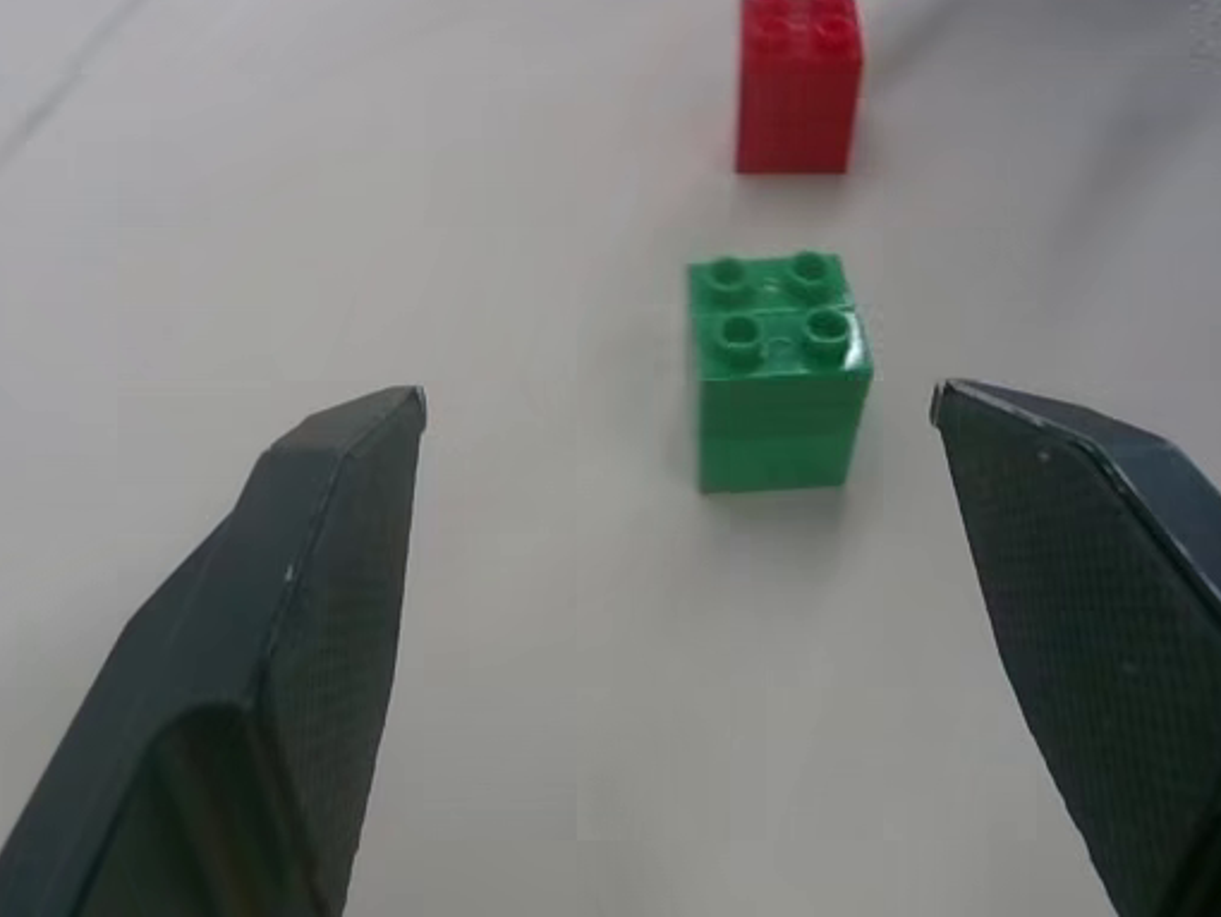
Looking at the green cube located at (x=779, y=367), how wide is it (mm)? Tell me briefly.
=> 32 millimetres wide.
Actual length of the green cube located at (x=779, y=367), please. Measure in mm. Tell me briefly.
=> That's around 47 millimetres.
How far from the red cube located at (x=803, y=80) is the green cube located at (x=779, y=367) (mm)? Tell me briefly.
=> Straight line: 97 millimetres.
